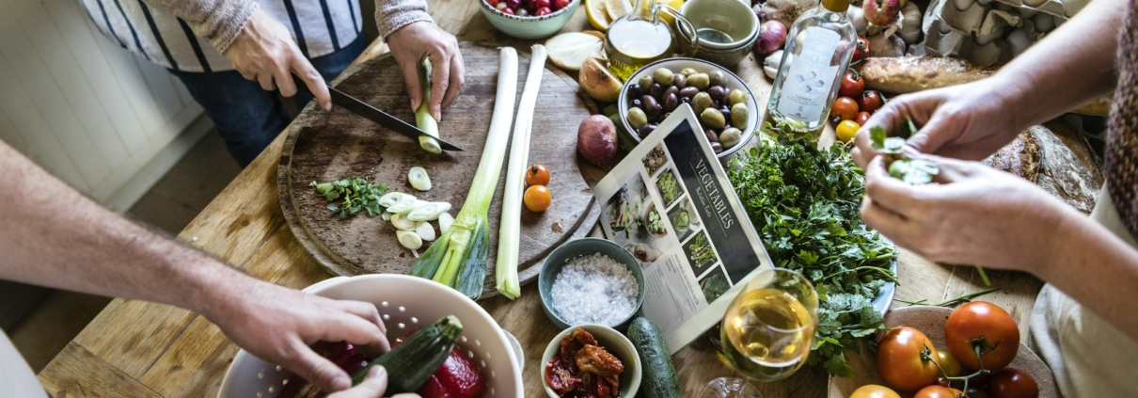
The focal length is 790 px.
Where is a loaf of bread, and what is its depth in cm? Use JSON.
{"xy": [939, 77], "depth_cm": 105.1}
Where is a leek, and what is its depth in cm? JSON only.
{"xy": [472, 222], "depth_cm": 87.9}
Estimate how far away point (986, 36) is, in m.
1.057
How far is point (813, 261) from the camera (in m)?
0.815
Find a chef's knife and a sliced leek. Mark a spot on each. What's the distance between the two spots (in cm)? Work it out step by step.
Chef's knife: pixel (379, 116), depth ≈ 96.8 cm
Sliced leek: pixel (516, 181), depth ≈ 94.6 cm
Gap in the image plane ≈ 18.9 cm
Depth gap = 96.8 - 94.6 = 2.2 cm
Straight-line distance = √(gap in the image plane² + depth gap²) = √(18.9² + 2.2²) = 19.0 cm
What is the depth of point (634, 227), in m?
0.880
